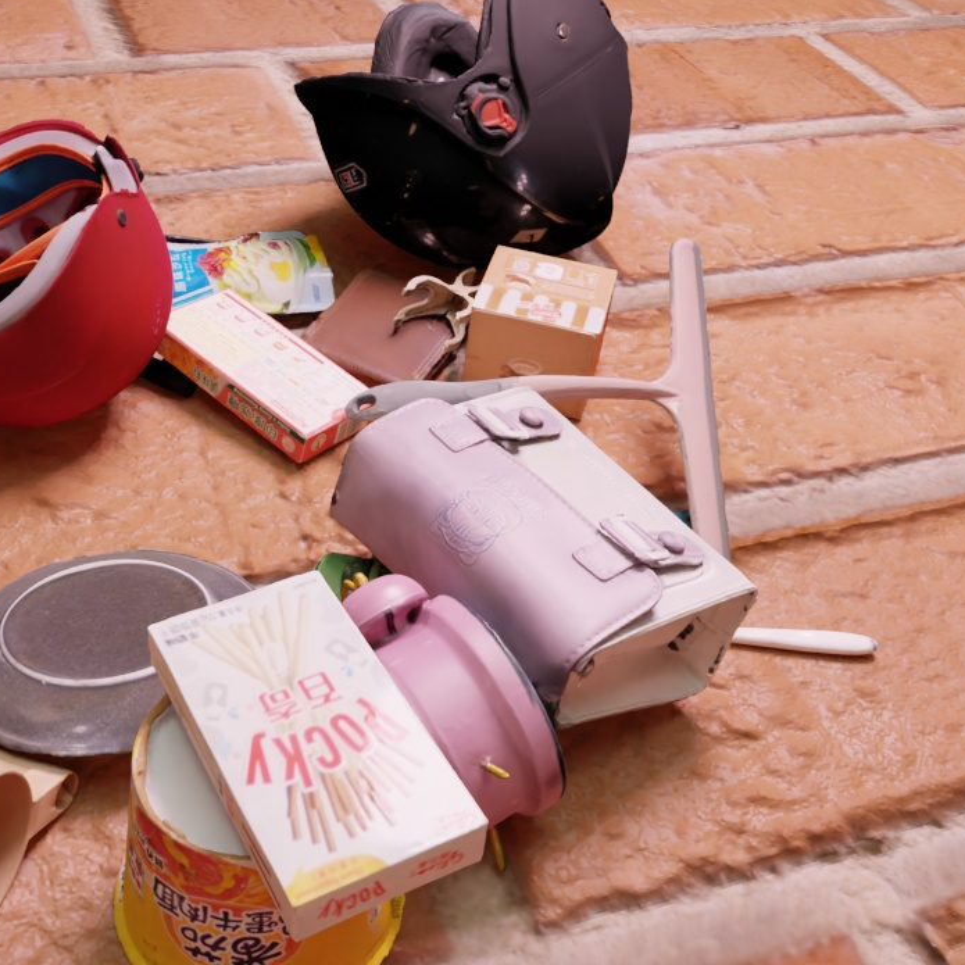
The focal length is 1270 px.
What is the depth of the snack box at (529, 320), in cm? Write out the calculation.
Edges: (471, 304), (611, 304)
Actual size ≈ 10.3 cm
Size in the image = 611 − 471 = 140 px
Depth = focal length × actual size ÷ size in the image = 1270 × 10.3 ÷ 140 = 93.4 cm
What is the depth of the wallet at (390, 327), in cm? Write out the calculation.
Edges: (305, 330), (466, 329)
Actual size ≈ 12.2 cm
Size in the image = √((466 − 305)² + (330 − 329)²) = 161 px
Depth = focal length × actual size ÷ size in the image = 1270 × 12.2 ÷ 161 = 96.2 cm
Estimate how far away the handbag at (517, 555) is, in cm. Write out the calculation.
Edges: (387, 412), (698, 693)
Actual size ≈ 23.1 cm
Size in the image = √((698 − 387)² + (693 − 412)²) = 419 px
Depth = focal length × actual size ÷ size in the image = 1270 × 23.1 ÷ 419 = 70.0 cm
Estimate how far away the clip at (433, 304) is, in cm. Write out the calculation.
Edges: (393, 330), (473, 268)
Actual size ≈ 7.5 cm
Size in the image = √((473 − 393)² + (330 − 268)²) = 101 px
Depth = focal length × actual size ÷ size in the image = 1270 × 7.5 ÷ 101 = 94.3 cm
